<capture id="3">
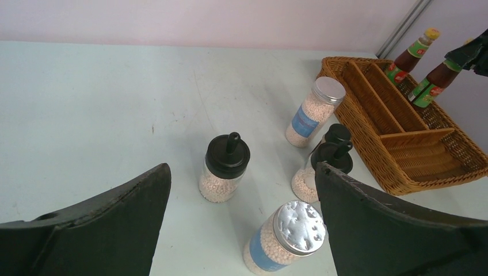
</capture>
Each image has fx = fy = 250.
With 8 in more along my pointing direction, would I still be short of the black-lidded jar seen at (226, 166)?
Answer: nope
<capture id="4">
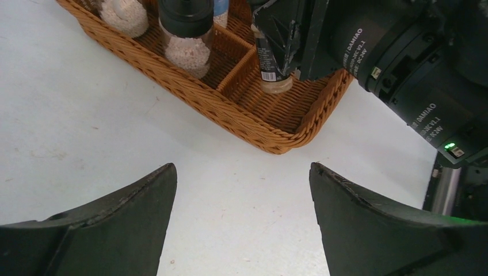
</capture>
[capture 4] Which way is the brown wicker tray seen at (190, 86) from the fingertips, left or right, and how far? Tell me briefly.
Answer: Should be 2.5 in left.
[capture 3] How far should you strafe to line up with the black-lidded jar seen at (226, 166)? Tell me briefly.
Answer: 0.9 in left, more or less.
